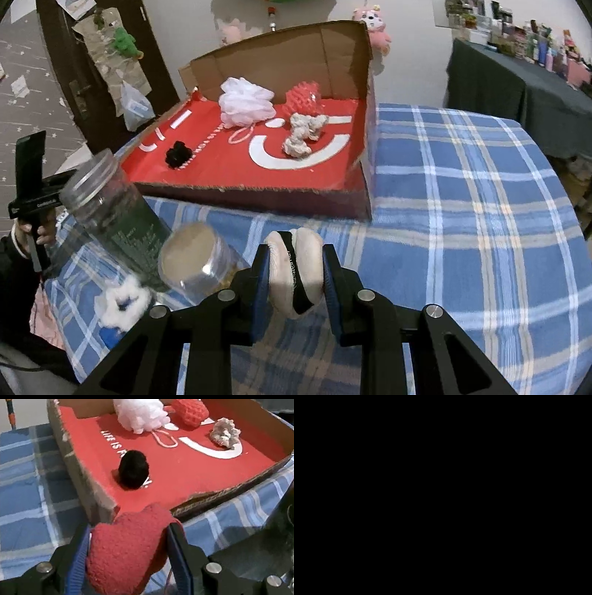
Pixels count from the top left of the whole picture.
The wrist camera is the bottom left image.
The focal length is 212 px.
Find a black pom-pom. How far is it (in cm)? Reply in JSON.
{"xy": [134, 470], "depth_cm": 23.0}
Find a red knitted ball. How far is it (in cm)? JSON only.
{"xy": [190, 409], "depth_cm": 35.8}
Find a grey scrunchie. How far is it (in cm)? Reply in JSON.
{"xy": [224, 432], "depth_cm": 33.6}
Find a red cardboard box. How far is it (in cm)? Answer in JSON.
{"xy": [231, 490], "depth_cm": 20.6}
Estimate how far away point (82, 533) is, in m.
0.104
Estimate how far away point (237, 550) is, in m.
0.121
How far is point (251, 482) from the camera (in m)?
0.223
